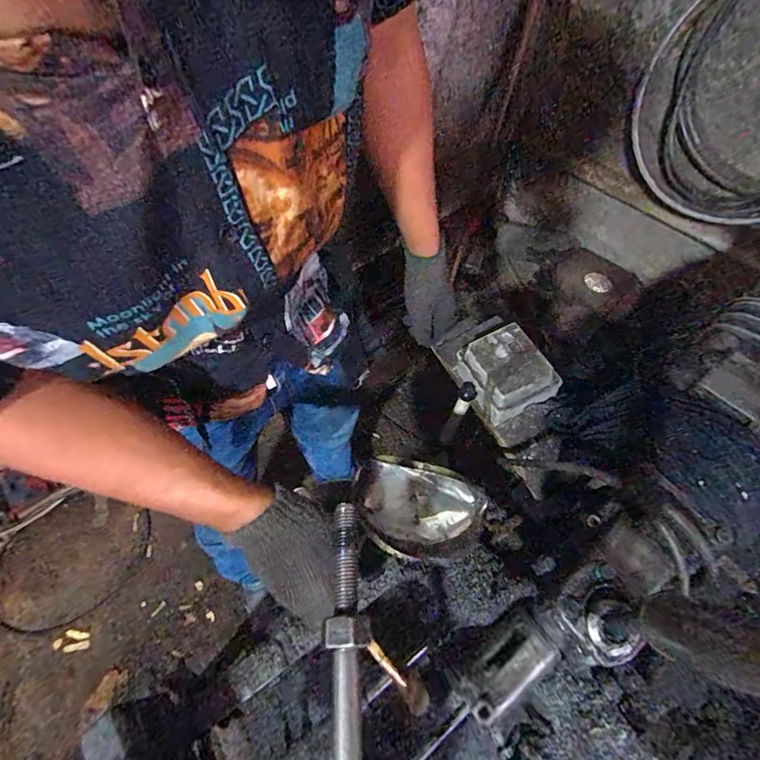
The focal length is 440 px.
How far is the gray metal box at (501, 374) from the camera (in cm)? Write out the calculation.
Opposite edges: (476, 338), (522, 412)
Actual span ~ 13.2 cm
Span in pixels = sqrt((522 - 476)**2 + (412 - 338)**2) = 87 px
Distance from the camera = focal length * actual span / span in pixels = 440 * 13.2 / 87 = 66.8 cm
